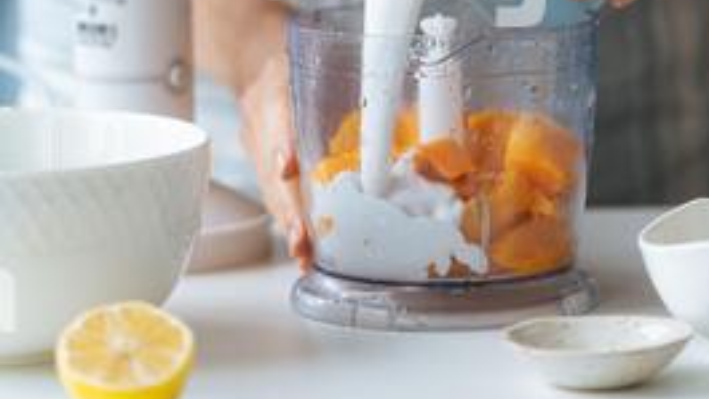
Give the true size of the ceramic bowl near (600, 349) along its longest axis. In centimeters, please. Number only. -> 8
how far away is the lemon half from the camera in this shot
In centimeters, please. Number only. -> 140
